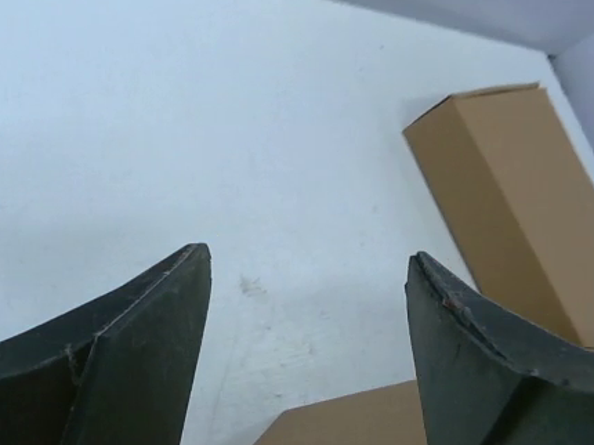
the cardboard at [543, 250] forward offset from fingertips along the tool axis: 7 in
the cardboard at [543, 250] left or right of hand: right
